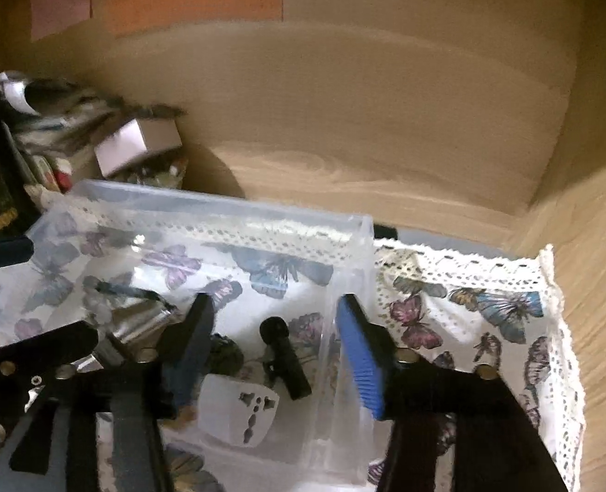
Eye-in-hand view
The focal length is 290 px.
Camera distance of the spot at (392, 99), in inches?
Approximately 9.2in.
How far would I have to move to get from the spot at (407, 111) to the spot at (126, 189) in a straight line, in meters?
Approximately 0.264m.
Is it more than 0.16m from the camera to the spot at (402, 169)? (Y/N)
Y.
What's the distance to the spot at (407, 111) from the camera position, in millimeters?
Approximately 240mm.
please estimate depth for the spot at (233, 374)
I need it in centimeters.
Approximately 17.6cm.
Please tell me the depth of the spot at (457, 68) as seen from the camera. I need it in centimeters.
Approximately 19.8cm.
